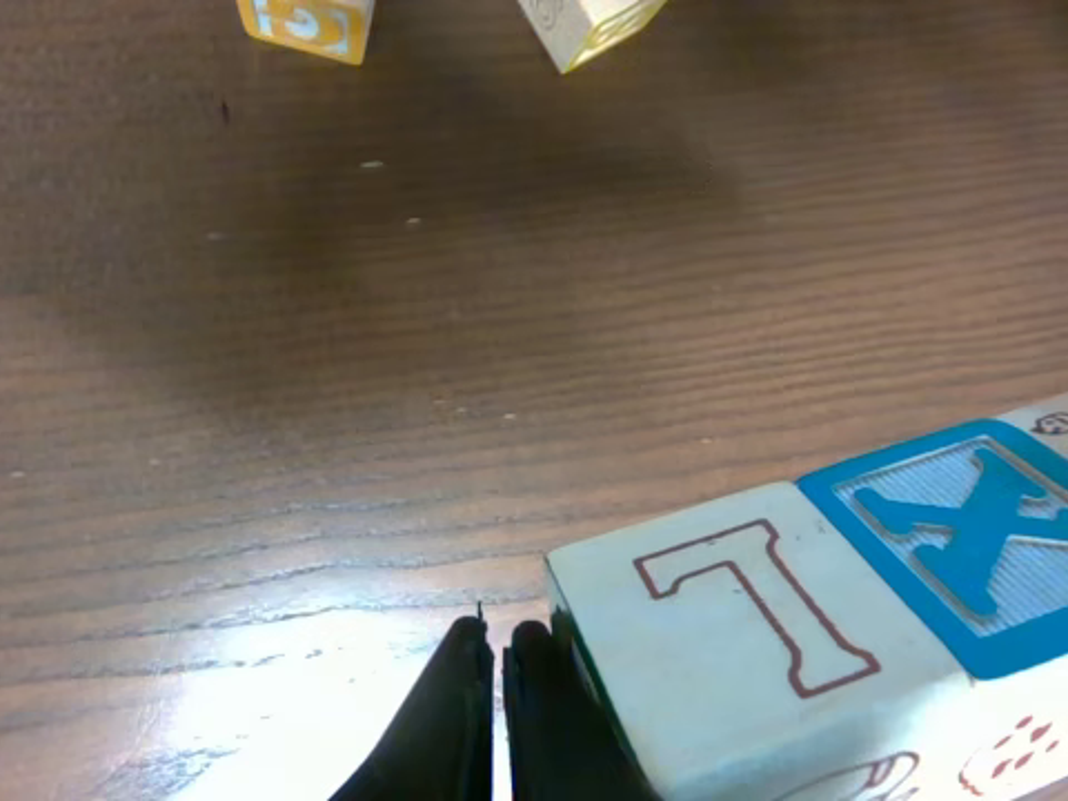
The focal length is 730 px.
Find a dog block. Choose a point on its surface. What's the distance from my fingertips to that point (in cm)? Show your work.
Where the fingertips would meet: pixel (496, 657), depth ≈ 9.5 cm
Dog block: pixel (773, 677), depth ≈ 6.4 cm
Ahead = object depth - fingertip depth = 6.4 - 9.5 = -3.1 cm
Right of the fingertips ≈ 2.5 cm
Down from the fingertips ≈ -0.9 cm
Straight-line distance = √(ahead² + right² + down²) = √((-3.1)² + 2.5² + (-0.9)²) = 4.1 cm
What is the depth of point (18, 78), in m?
0.170
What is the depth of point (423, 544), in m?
0.193
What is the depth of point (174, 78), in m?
0.178
